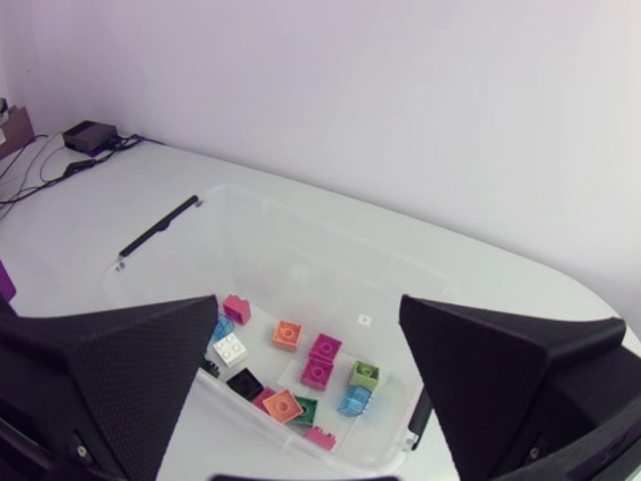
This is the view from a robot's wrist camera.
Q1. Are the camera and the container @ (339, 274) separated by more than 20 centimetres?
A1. Yes.

